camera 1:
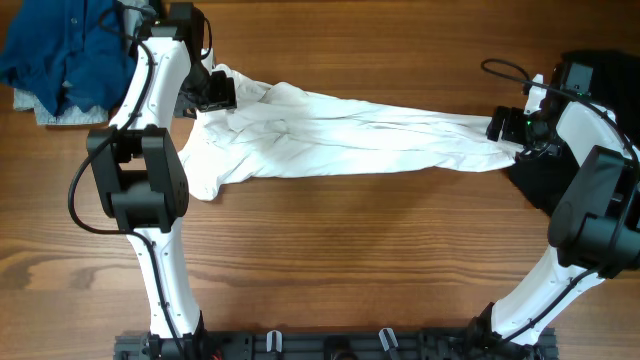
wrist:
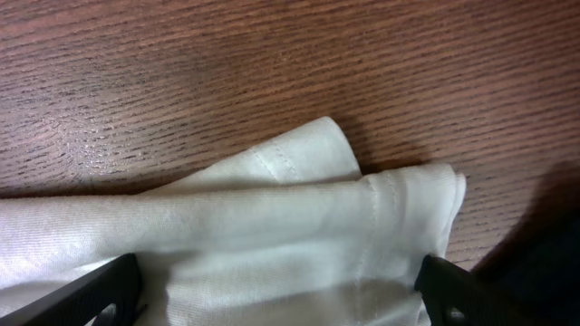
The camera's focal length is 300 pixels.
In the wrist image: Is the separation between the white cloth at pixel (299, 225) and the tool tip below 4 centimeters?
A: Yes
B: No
A: Yes
